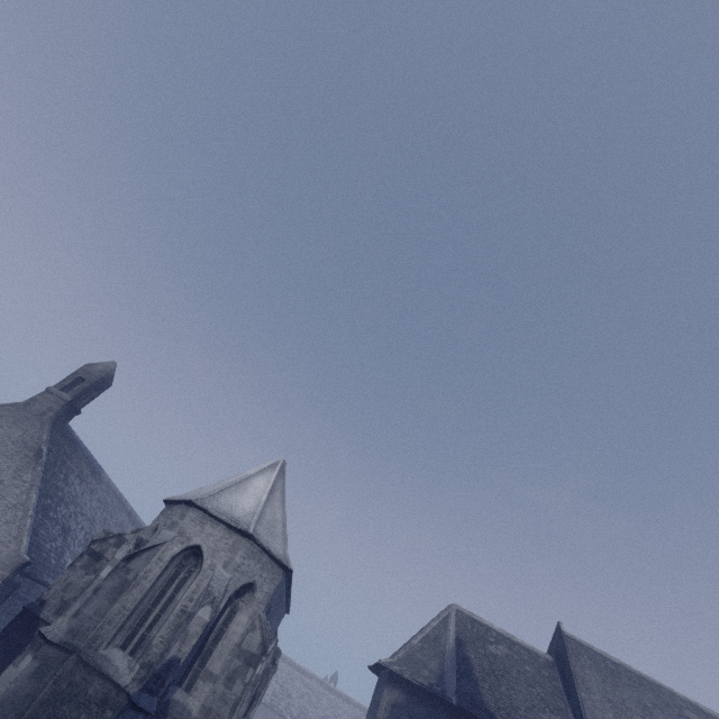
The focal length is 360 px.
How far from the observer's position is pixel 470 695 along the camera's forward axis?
1600cm

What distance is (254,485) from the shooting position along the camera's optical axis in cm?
1714

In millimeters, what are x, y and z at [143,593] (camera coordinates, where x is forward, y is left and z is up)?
(12672, 7623, -8257)

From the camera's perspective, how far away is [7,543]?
15477mm

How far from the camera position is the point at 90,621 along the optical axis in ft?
38.2

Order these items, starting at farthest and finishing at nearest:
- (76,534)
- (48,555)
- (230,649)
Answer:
(76,534) > (48,555) > (230,649)

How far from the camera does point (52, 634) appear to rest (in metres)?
10.8

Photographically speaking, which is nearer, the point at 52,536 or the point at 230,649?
the point at 230,649

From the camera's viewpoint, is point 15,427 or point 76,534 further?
point 76,534

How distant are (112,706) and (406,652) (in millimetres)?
13319

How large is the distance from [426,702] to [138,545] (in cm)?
1435

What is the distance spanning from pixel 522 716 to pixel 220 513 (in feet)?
53.2

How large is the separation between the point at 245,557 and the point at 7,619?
39.5 ft

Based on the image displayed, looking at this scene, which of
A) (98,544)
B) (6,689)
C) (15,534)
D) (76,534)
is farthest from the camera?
(76,534)

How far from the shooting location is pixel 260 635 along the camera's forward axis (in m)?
13.7

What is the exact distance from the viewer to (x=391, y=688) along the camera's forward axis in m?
17.2

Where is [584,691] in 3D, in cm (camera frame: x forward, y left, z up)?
(1788, -1120, -1651)

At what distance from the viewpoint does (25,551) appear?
1548 cm

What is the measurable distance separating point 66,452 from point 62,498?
9.24ft

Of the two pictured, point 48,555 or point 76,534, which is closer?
point 48,555

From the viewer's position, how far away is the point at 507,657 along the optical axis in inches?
747

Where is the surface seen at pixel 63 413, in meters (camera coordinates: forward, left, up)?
(20.83, 17.15, -3.16)

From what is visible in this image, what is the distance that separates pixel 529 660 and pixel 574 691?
2.24m
